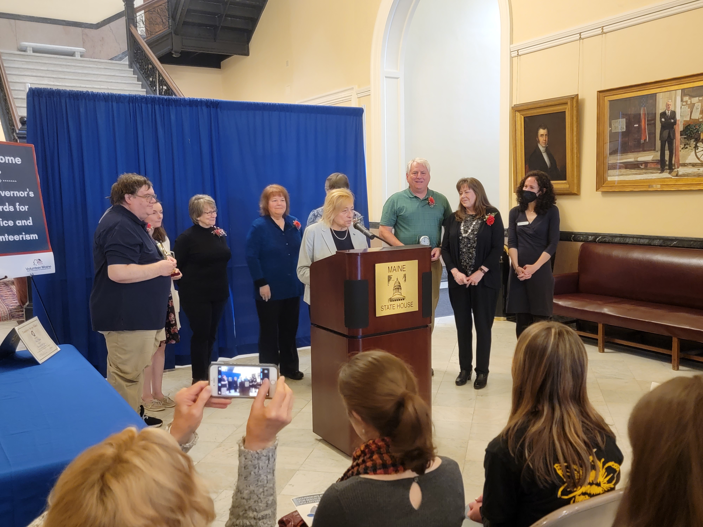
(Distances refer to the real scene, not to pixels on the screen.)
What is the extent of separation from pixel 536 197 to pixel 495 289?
1.12m

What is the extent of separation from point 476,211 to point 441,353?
163cm

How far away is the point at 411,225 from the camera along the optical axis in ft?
14.4

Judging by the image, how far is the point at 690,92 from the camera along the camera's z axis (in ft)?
15.8

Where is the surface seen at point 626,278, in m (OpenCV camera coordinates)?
(2.58, 0.14, 5.35)

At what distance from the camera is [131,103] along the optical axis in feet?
14.9

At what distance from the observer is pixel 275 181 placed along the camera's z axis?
5277 millimetres

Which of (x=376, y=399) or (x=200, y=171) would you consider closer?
(x=376, y=399)

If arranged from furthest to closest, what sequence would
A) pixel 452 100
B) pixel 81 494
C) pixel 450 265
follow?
pixel 452 100 > pixel 450 265 > pixel 81 494

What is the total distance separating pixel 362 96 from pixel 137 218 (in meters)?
5.66

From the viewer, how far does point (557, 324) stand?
67.5 inches

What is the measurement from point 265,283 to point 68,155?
1788 mm

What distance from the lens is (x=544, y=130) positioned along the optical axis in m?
5.91

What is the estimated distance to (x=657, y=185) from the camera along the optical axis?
5.12m

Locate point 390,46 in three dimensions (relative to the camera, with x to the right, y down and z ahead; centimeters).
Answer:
(52, -290, 763)

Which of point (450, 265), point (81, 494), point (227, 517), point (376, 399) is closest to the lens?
point (81, 494)

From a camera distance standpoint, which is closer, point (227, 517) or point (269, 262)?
point (227, 517)

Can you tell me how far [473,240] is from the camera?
4105 mm

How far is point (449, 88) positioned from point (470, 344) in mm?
5388

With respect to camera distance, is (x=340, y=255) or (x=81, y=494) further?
(x=340, y=255)

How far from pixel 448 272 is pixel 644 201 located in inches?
90.9

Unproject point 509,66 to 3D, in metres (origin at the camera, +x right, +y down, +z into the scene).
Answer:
(1.71, -2.14, 6.21)

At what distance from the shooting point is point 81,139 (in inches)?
172
